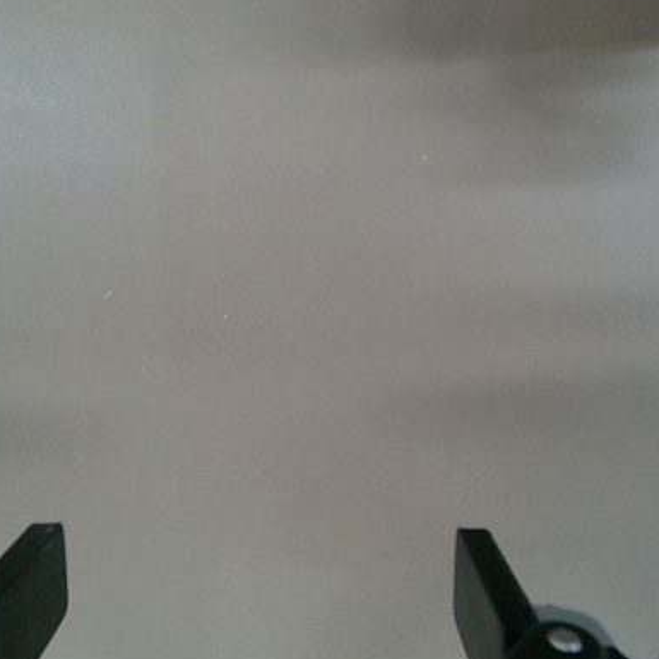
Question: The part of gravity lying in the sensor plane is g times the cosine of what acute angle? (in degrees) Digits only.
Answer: 76

